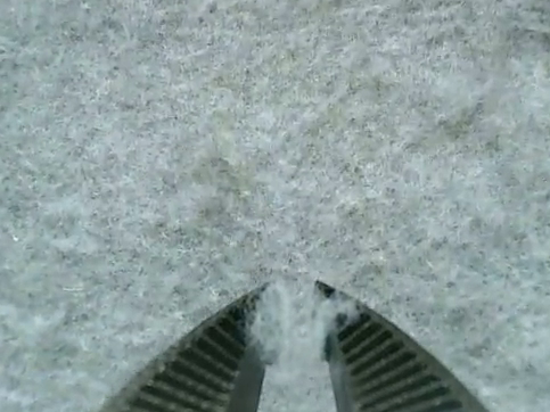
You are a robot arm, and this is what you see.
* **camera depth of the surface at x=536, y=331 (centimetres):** 14.1
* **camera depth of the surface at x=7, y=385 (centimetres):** 15.5
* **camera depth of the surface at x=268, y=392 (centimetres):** 14.6
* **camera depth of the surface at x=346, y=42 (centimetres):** 17.2
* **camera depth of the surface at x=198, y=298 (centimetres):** 15.6
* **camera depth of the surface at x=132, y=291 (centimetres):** 15.8
